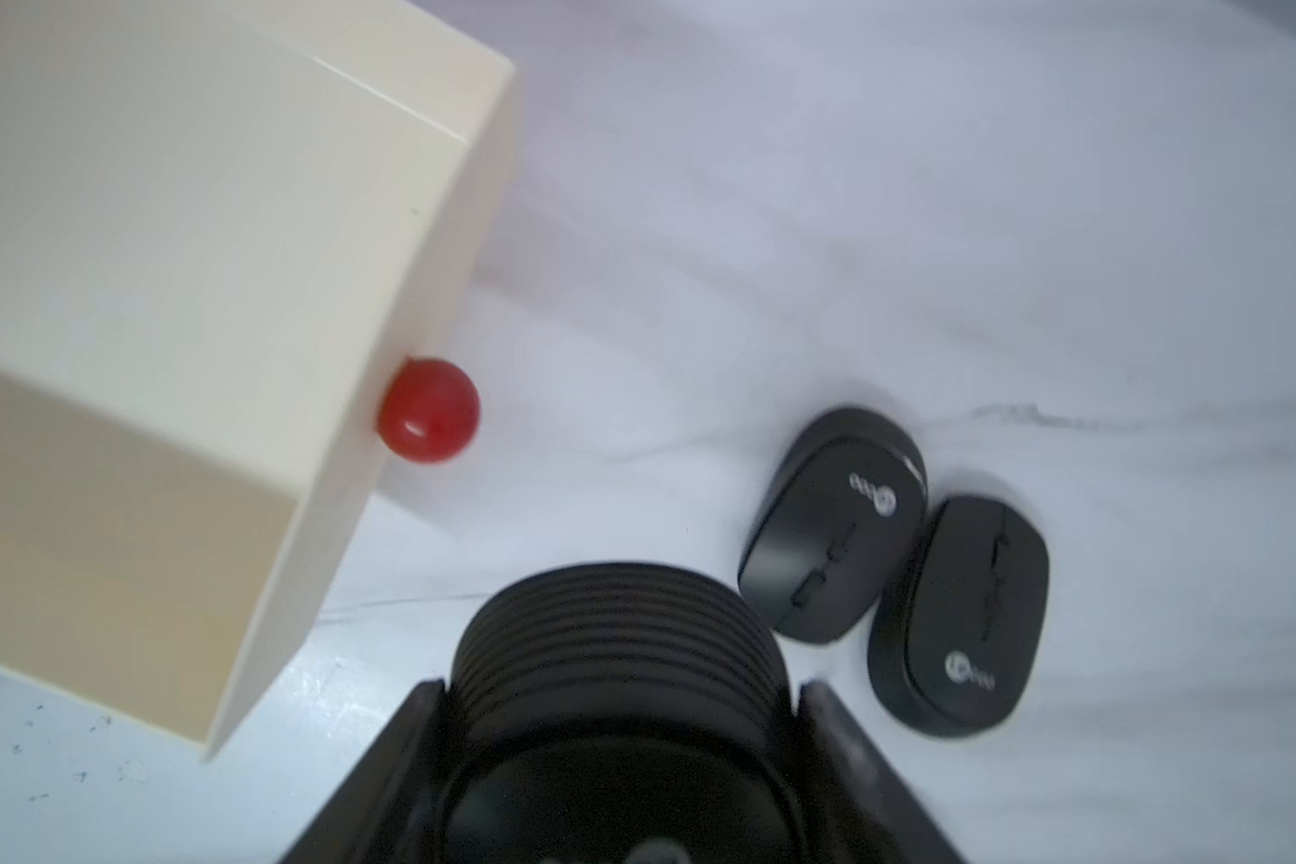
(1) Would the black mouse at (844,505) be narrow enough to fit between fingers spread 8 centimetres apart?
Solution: Yep
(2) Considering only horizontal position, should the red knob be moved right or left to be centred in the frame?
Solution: Right
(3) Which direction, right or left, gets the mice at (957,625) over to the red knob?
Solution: Left
